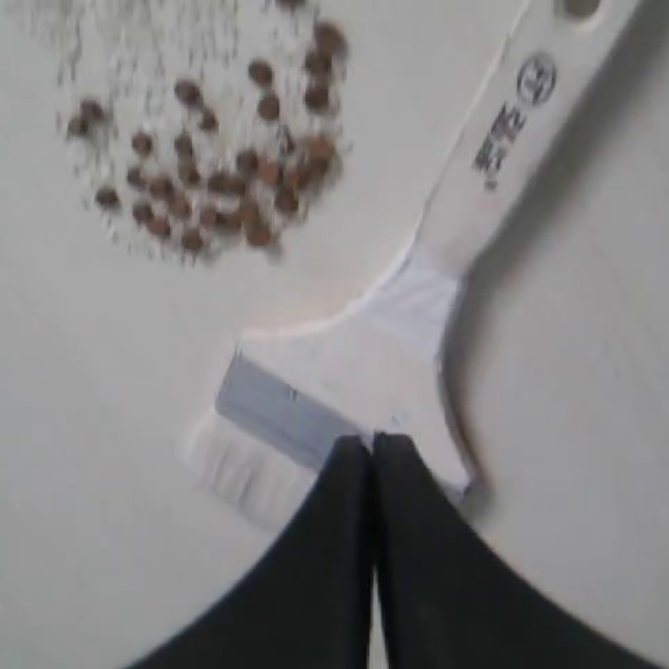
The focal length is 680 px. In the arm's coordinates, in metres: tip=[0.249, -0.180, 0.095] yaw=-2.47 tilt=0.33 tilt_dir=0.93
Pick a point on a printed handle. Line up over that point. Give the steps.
Printed handle: at (554, 55)
Spot straight below the gripper: (474, 274)
Gap right in the image ~ 0.016 m
Gap up in the image ~ 0.063 m
Image right, in the arm's axes = (cos(yaw), sin(yaw)) = (cos(-2.47), sin(-2.47)) = (-0.783, -0.622)
Image up, in the arm's axes = (-sin(yaw), cos(yaw)) = (0.622, -0.783)
Move = gap right * image right + gap up * image up = 0.016 * (-0.783, -0.622) + 0.063 * (0.622, -0.783) = (0.027, -0.059) m
Target = tip + move = (0.249, -0.180) + (0.027, -0.059) = (0.276, -0.239) m
Distance to move = sqrt(0.027**2 + (-0.059)**2) = 0.065 m
Lined up already (within 0.02 m)? 0.065 >= 0.02, so no
